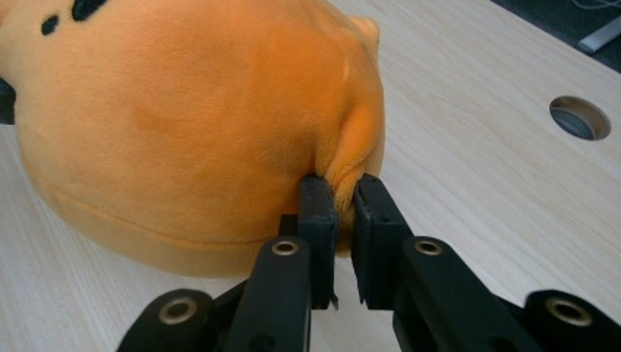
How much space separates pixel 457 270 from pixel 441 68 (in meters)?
0.280

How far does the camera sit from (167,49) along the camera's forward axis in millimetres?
90

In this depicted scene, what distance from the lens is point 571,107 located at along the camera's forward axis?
283 millimetres

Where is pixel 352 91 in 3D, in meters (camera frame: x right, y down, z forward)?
(0.011, -0.022, 0.084)

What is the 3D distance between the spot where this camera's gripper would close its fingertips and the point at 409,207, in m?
0.130

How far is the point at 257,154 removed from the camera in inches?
3.14

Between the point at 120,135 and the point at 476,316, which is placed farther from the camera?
the point at 120,135

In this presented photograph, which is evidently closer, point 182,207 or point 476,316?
point 476,316

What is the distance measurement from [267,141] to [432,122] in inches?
8.66

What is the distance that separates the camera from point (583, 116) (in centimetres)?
27.9

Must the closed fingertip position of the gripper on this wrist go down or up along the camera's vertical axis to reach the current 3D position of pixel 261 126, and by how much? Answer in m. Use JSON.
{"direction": "up", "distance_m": 0.019}

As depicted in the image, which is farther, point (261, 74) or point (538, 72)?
point (538, 72)

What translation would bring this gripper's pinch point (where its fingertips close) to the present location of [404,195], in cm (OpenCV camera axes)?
(6.0, 0.8, 11.8)

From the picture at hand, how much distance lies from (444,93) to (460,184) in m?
0.092

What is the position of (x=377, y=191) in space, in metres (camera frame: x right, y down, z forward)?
(0.018, 0.004, 0.087)

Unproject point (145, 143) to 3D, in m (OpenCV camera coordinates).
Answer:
(-0.039, -0.008, 0.075)

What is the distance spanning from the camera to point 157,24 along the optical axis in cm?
9.2

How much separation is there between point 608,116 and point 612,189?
0.079 m

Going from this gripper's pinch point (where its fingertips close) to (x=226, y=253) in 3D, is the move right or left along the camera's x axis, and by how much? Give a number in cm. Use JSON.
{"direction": "left", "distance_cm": 3.3}

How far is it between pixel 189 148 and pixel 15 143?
0.253m

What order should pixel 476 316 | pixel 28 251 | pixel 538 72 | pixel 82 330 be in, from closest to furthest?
pixel 476 316 < pixel 82 330 < pixel 28 251 < pixel 538 72

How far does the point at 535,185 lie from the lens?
240 mm

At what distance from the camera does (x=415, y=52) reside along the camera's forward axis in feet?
1.007

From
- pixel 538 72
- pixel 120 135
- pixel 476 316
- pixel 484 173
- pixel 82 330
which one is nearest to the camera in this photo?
pixel 476 316

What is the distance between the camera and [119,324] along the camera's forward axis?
0.181 metres

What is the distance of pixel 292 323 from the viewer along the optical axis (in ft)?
0.162

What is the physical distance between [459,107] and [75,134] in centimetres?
27.6
